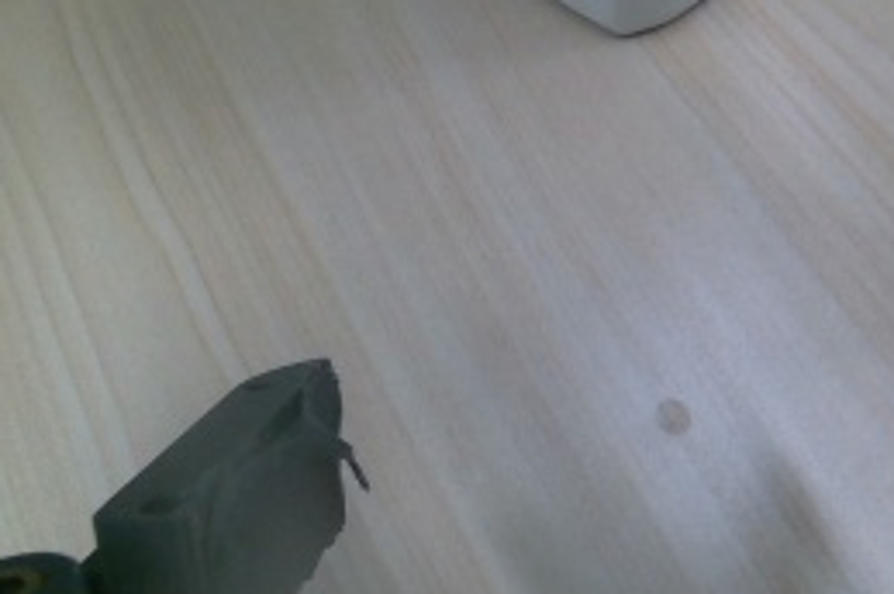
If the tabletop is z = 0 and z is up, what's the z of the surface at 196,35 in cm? Around 0.0 cm.
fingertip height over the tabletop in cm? Around 2.4 cm.
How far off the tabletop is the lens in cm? Around 13.2 cm.
